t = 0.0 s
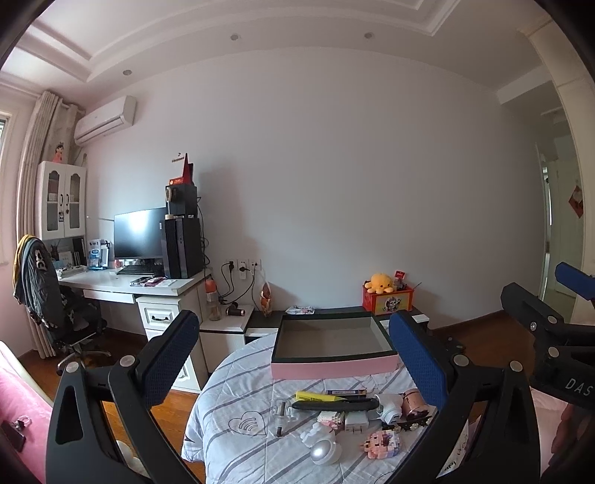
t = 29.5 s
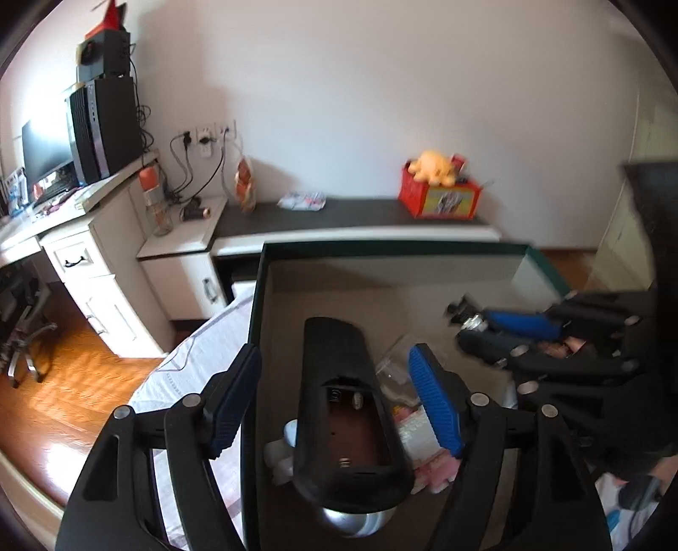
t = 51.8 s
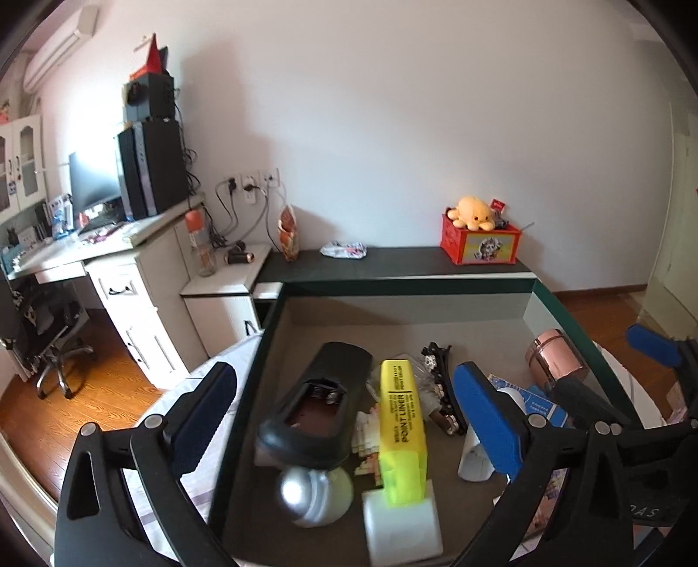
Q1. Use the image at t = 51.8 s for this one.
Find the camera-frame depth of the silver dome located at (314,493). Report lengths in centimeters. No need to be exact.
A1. 11 cm

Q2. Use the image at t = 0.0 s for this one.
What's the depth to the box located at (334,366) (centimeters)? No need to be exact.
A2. 43 cm

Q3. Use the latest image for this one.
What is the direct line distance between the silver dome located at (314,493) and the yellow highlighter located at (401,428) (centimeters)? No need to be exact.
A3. 6 cm

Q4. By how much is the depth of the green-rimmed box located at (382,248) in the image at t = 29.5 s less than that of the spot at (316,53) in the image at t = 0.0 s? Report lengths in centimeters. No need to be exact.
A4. 124 cm

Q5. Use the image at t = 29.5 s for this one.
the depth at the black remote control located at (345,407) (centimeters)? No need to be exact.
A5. 11 cm

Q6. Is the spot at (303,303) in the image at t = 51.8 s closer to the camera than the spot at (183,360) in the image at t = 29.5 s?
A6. no

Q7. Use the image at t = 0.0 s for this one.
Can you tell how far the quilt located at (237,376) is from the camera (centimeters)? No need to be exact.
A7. 45 cm

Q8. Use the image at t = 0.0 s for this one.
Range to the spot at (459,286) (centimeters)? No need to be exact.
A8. 162 cm

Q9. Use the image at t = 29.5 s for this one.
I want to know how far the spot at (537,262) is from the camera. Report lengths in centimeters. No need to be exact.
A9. 22 cm

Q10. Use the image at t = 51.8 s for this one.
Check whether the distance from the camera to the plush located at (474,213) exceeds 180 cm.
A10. no

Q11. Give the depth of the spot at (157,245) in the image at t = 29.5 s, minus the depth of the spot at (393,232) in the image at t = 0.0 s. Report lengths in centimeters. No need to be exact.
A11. -79 cm

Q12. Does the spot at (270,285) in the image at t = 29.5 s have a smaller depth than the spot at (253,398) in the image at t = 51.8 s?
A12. no

